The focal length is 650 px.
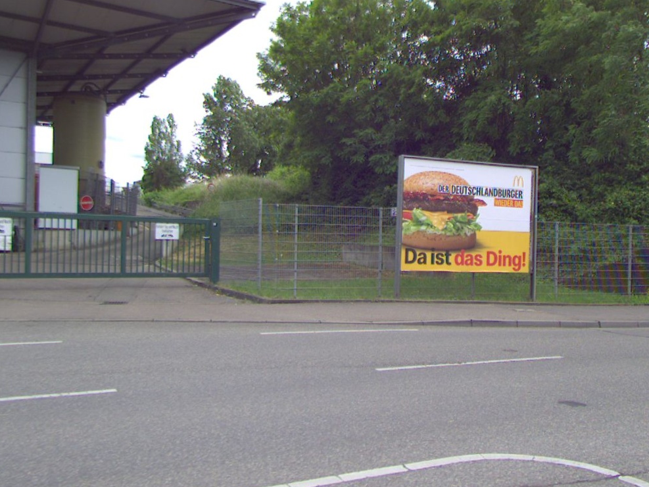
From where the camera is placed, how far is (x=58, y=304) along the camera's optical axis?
12.8m

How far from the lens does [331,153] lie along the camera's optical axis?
30.0 metres

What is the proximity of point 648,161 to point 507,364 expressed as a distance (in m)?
14.3

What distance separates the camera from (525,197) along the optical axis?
16266 mm

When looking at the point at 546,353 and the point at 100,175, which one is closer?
the point at 546,353

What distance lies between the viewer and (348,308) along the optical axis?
43.5 feet

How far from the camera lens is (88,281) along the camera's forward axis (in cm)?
1643

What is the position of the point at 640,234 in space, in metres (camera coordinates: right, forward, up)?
(9.31, 18.58, 0.25)

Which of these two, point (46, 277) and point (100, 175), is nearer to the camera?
point (46, 277)

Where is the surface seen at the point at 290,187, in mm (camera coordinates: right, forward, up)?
(-2008, 38867, 3184)

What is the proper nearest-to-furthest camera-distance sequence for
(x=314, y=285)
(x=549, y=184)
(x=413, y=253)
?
1. (x=413, y=253)
2. (x=314, y=285)
3. (x=549, y=184)

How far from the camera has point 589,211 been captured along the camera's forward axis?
66.9ft

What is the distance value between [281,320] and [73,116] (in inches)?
965

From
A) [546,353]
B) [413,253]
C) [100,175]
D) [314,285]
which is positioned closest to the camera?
[546,353]

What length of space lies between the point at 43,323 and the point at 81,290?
15.0ft

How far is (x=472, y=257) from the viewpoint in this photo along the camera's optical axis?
1581cm

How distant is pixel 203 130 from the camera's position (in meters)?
69.6

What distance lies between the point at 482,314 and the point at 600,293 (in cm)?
634

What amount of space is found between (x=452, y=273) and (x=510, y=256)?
3.21 m

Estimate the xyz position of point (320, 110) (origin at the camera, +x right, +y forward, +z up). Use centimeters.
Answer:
(-16, 2965, 582)

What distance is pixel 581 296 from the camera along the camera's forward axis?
16.8 meters

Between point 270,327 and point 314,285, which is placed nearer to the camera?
point 270,327

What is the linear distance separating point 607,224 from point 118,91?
98.2 feet
